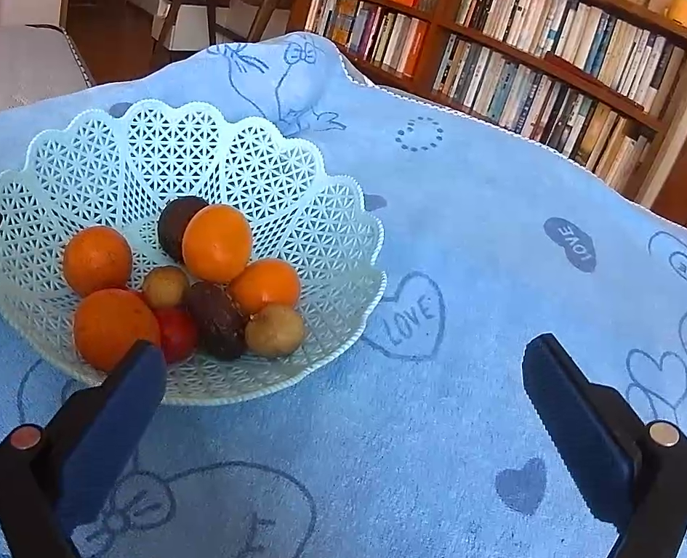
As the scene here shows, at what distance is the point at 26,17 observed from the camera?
2.289 m

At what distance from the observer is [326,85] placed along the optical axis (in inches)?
18.87

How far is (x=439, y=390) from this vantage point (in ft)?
0.800

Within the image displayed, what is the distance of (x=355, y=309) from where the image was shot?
0.222 meters

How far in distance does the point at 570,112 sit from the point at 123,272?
127.1 cm

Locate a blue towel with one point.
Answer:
[494,316]

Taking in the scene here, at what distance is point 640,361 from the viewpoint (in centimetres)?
29.3

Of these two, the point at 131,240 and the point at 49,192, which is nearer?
the point at 49,192

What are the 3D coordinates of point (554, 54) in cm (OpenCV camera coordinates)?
(61.2, -62.4, 106.1)

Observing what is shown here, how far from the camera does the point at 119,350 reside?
6.47 inches

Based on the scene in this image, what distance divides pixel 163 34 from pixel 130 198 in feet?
9.734

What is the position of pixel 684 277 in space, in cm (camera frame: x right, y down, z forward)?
(39.8, 1.4, 41.5)

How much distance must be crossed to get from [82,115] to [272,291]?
0.535 feet

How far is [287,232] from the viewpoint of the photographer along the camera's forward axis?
11.30 inches

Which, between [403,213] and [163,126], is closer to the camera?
[163,126]

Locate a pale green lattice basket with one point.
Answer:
[131,156]

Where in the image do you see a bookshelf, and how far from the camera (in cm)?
(494, 25), 119.3 cm

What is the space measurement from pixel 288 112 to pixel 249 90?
0.139 ft

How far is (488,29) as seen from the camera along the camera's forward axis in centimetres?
121.2

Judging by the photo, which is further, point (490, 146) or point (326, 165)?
point (490, 146)
